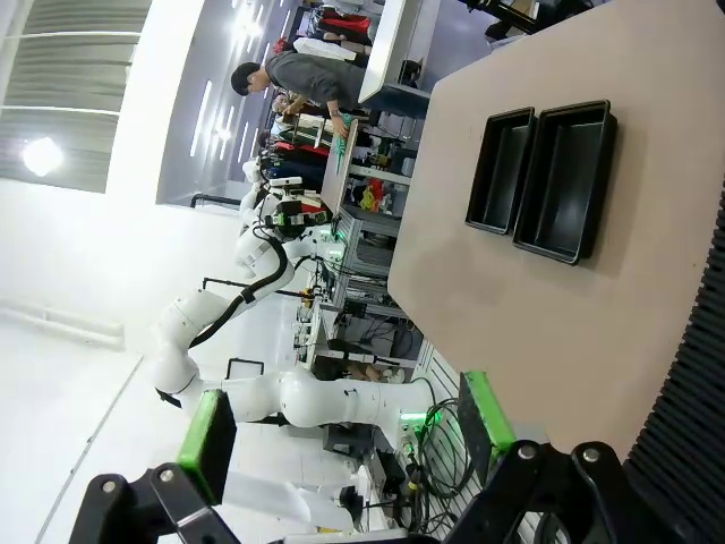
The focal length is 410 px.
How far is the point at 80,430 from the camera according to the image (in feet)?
8.97

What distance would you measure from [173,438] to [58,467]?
1.10m

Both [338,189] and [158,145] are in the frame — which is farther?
[158,145]

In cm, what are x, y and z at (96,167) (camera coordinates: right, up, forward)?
(-266.8, 114.1, 340.5)

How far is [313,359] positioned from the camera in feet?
8.59

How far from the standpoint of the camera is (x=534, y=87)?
55.7 cm

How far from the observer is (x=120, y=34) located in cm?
299.5

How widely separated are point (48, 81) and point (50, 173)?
3.230 ft

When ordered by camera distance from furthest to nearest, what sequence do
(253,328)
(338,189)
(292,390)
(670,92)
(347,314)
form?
(347,314) > (253,328) > (338,189) > (292,390) > (670,92)

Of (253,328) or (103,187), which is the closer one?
(253,328)

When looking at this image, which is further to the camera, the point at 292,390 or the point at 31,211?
the point at 31,211

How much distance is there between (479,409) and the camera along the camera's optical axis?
0.12 m

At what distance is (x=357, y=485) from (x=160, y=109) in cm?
376.8

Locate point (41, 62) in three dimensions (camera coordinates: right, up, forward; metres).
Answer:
(-3.268, 2.215, 2.795)

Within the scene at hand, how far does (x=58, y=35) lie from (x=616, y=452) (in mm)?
4910

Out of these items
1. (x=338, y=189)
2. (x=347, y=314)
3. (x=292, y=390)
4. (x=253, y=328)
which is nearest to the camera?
(x=292, y=390)

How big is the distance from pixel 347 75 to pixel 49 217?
3.45m

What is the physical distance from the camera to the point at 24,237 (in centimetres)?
339.6

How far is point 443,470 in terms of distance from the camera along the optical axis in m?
0.92

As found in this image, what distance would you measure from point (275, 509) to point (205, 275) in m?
3.42

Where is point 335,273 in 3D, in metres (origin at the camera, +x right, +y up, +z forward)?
(-0.177, 0.048, 2.660)

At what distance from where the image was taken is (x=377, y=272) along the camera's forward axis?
278.9 cm

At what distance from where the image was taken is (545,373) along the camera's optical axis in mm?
456
